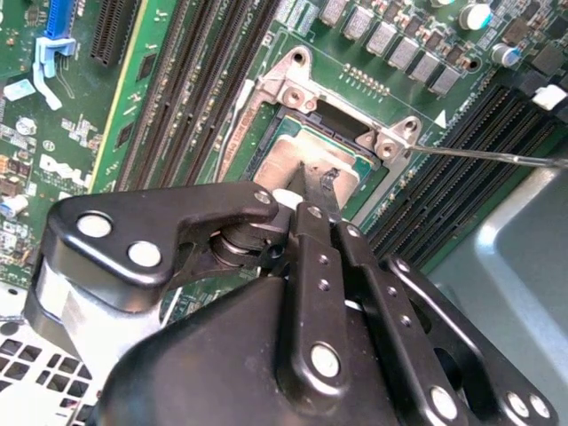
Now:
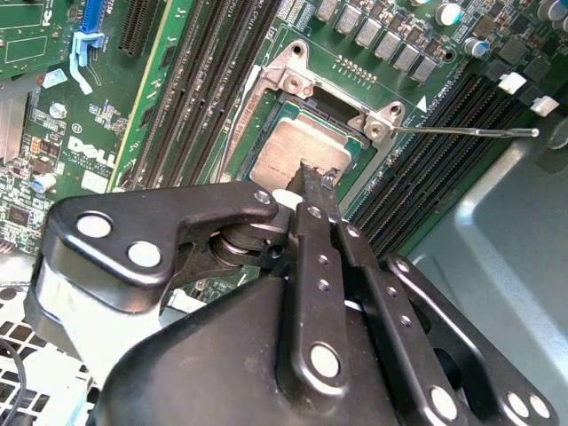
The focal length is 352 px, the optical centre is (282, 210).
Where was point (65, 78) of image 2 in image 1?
[32, 90]
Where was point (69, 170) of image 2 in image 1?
[42, 191]
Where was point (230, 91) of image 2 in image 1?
[221, 105]
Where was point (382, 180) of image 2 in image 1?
[393, 203]
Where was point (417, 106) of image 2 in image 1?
[435, 121]
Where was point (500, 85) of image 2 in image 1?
[534, 99]
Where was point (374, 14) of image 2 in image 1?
[388, 17]
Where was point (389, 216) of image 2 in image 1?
[400, 242]
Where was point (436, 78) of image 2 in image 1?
[458, 90]
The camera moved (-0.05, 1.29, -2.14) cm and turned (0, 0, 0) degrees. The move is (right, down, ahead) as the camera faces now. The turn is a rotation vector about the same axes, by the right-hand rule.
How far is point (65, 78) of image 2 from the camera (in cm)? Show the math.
Match in image 1: (32, 90)
Lens distortion: small
Without the rotation = (32, 90) rotated by (0, 0, 0) degrees = (32, 90)
Shift in x = 32 - 65 = -33 px
Pixels from centre = 32 - 282 = -250 px
Depth = (focal length * move right - pixels from centre * move ahead) / shift = (352 * (-0.05) - (-250) * (-2.14)) / (-33) = (-17.6 - 535) / (-33) = -552.6 / (-33) = 16.7 cm
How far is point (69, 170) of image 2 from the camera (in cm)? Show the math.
Match in image 1: (42, 191)
Lens distortion: small
Without the rotation = (42, 191) rotated by (0, 0, 0) degrees = (42, 191)
Shift in x = 42 - 69 = -27 px
Pixels from centre = 42 - 282 = -240 px
Depth = (focal length * move right - pixels from centre * move ahead) / shift = (352 * (-0.05) - (-240) * (-2.14)) / (-27) = (-17.6 - 513.6) / (-27) = -531.2 / (-27) = 19.7 cm
